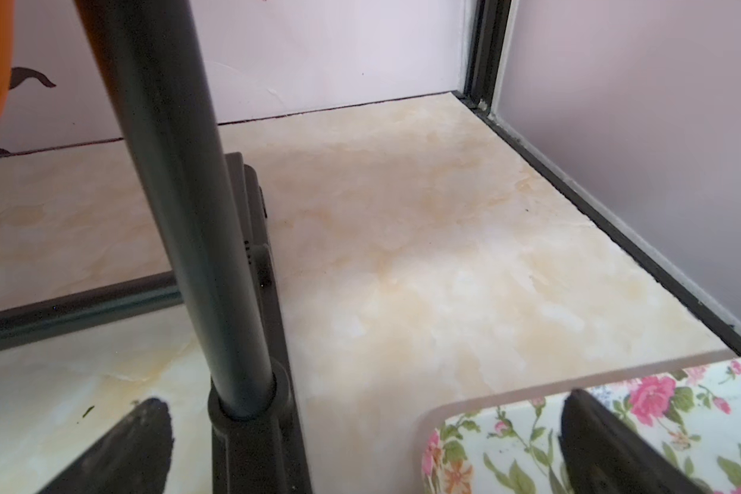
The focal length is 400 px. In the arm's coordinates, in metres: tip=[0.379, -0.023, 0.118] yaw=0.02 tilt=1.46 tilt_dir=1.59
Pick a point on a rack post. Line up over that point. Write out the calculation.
Rack post: at (179, 157)
Going straight down, the gripper lands: below the image
Gap right in the image ~ -0.047 m
Gap up in the image ~ 0.036 m
Image right, in the arm's axes = (cos(yaw), sin(yaw)) = (cos(0.02), sin(0.02)) = (1.000, 0.020)
Image up, in the arm's axes = (-sin(yaw), cos(yaw)) = (-0.020, 1.000)
Move = gap right * image right + gap up * image up = -0.047 * (1.000, 0.020) + 0.036 * (-0.020, 1.000) = (-0.048, 0.035) m
New position = tip + move = (0.379, -0.023) + (-0.048, 0.035) = (0.331, 0.012) m
Length of the move = sqrt((-0.048)**2 + 0.035**2) = 0.059 m
Lined up to begin with (within 0.02 m)? 0.059 >= 0.02, so no
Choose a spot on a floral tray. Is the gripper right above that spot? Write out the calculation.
Floral tray: at (736, 459)
Going straight down, the gripper lands: below the image
Gap right in the image ~ 0.169 m
Gap up in the image ~ 0.042 m
Image right, in the arm's axes = (cos(yaw), sin(yaw)) = (cos(0.02), sin(0.02)) = (1.000, 0.020)
Image up, in the arm's axes = (-sin(yaw), cos(yaw)) = (-0.020, 1.000)
Move = gap right * image right + gap up * image up = 0.169 * (1.000, 0.020) + 0.042 * (-0.020, 1.000) = (0.168, 0.045) m
New position = tip + move = (0.379, -0.023) + (0.168, 0.045) = (0.547, 0.022) m
Length of the move = sqrt(0.168**2 + 0.045**2) = 0.174 m
Lined up (within 0.02 m)? 0.174 >= 0.02, so no
